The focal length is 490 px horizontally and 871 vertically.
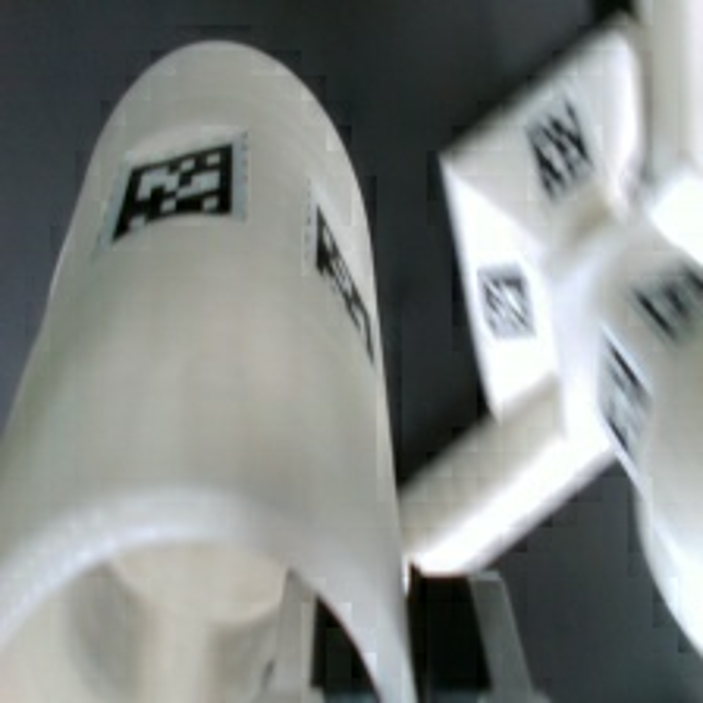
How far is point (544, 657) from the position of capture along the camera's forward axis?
0.328 m

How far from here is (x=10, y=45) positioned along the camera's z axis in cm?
18.6

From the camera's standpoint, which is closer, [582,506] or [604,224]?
[604,224]

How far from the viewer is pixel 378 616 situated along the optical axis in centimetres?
9.5

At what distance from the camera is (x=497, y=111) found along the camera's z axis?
22.3 centimetres

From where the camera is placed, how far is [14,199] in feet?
0.659

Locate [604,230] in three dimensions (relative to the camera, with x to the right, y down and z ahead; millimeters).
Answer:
(90, -23, 180)

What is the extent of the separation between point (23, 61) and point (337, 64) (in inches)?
4.73

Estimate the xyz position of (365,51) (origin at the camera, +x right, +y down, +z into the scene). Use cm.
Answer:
(0.4, -6.9, 20.7)

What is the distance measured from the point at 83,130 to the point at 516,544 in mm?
254

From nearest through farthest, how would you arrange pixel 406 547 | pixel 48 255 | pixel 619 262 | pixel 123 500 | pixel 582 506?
pixel 123 500
pixel 619 262
pixel 48 255
pixel 406 547
pixel 582 506

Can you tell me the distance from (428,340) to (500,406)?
0.145ft

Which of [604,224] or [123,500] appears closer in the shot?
[123,500]

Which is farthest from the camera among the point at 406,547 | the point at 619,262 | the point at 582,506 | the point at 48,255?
the point at 582,506

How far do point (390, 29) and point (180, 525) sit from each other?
0.161 meters

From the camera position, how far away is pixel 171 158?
120 mm

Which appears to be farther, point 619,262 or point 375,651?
point 619,262

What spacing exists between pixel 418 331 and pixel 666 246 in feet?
0.352

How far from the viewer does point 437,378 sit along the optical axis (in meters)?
0.256

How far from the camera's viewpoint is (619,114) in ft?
0.709

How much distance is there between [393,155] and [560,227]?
7.4 cm

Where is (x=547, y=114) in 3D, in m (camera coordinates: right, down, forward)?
(0.083, -0.056, 0.215)

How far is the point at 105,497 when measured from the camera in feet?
0.258
